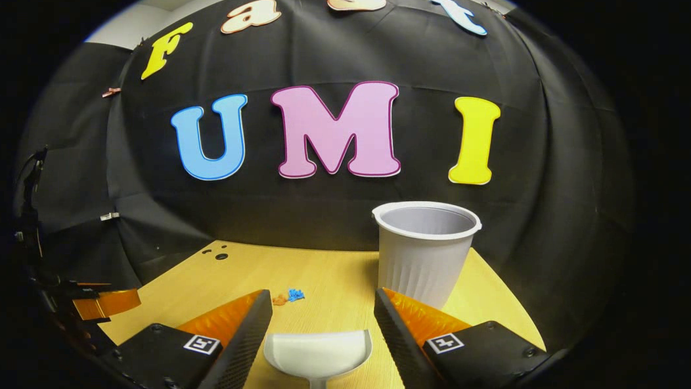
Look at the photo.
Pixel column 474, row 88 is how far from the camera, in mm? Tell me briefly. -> Roughly 479 millimetres from the viewpoint.
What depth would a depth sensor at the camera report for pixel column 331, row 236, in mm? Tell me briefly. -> Its depth is about 664 millimetres.
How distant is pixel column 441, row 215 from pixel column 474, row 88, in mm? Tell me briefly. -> Straight line: 464 millimetres.
